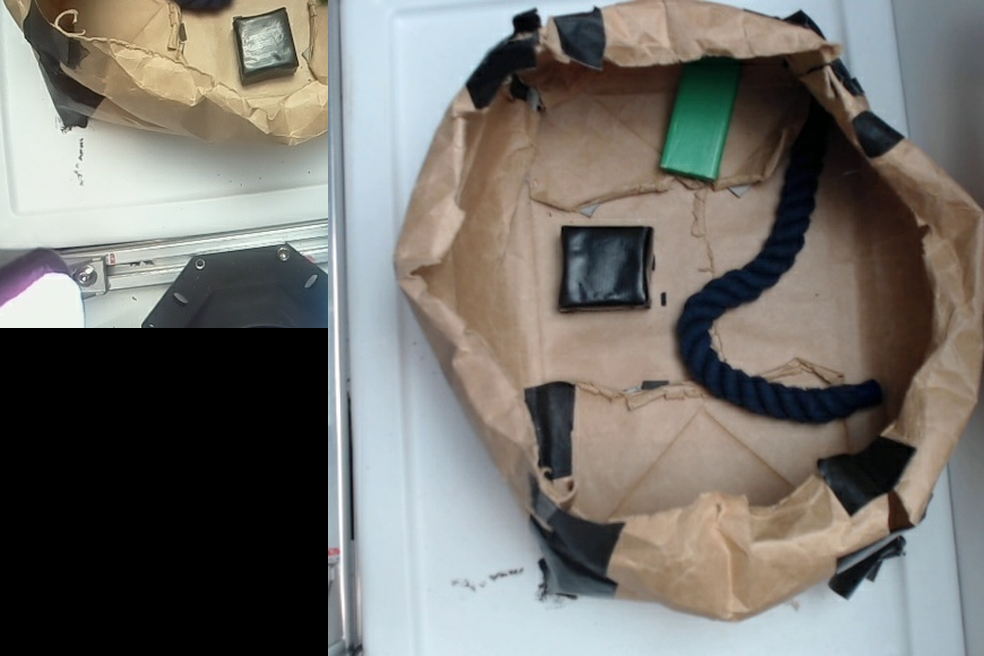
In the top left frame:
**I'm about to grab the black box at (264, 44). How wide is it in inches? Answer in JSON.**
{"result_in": 1.6}

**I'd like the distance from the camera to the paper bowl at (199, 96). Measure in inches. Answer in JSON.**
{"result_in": 6.6}

